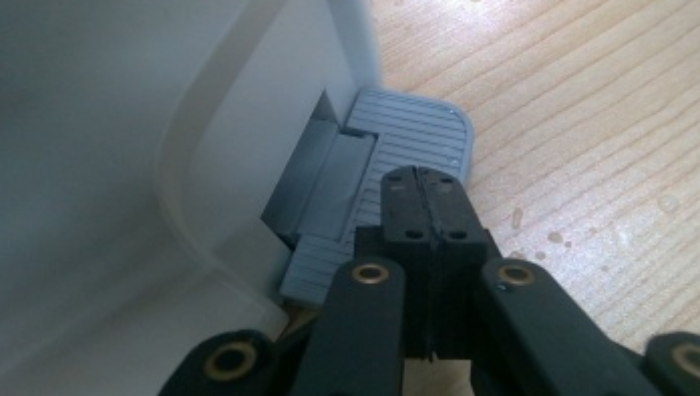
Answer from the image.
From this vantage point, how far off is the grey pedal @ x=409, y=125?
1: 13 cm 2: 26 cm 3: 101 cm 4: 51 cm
1
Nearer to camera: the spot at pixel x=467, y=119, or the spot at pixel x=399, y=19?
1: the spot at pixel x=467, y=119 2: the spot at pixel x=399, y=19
1
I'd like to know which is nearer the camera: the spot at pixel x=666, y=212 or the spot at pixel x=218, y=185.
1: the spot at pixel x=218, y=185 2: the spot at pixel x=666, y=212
1
